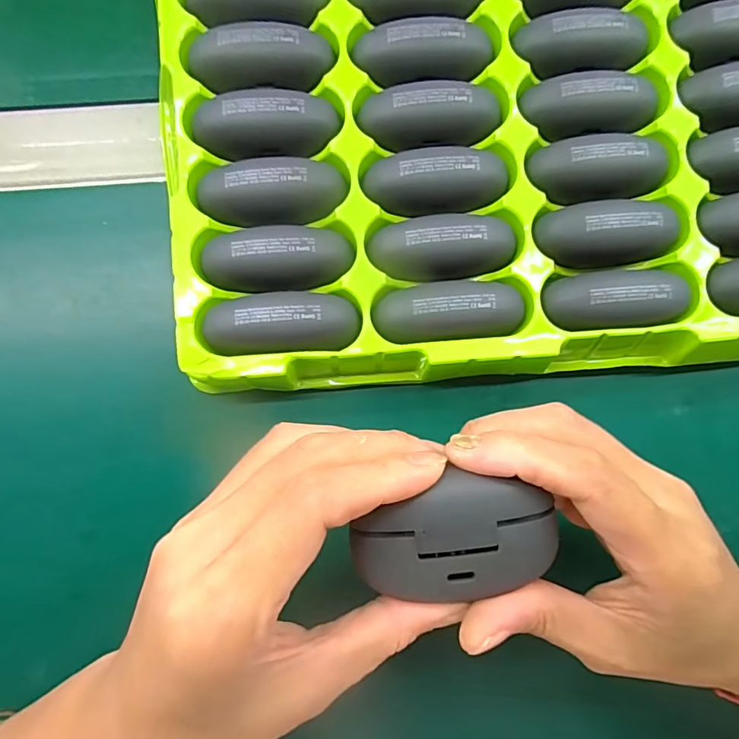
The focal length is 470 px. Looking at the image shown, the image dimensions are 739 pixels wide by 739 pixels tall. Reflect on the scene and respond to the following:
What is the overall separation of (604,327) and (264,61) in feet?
0.629

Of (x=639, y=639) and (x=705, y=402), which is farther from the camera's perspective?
(x=705, y=402)

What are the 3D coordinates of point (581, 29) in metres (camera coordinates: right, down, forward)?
(0.096, -0.155, 0.215)

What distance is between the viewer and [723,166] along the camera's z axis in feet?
0.712

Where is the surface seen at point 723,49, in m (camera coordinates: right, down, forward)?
(0.169, -0.152, 0.225)

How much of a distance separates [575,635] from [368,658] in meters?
0.071

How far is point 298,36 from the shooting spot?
209 mm

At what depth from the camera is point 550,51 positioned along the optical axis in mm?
220

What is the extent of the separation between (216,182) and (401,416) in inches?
5.37

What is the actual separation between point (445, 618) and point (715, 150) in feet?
0.770

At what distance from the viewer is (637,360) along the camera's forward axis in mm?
231

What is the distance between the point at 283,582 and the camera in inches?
4.98

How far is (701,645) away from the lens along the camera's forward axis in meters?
0.153

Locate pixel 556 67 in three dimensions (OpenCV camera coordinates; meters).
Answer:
(0.089, -0.143, 0.224)

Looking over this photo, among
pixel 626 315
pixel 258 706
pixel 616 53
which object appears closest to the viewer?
pixel 258 706

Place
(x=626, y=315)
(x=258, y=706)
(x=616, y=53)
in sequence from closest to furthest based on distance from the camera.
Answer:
(x=258, y=706) < (x=626, y=315) < (x=616, y=53)

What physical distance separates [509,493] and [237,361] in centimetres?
12.2

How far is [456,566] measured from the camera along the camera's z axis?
15.2 centimetres

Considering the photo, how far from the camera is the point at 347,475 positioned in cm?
13.7

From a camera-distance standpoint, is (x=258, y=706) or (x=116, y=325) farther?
(x=116, y=325)

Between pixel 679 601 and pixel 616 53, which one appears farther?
pixel 616 53

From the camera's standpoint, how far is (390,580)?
0.156 meters

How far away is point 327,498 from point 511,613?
0.076 meters
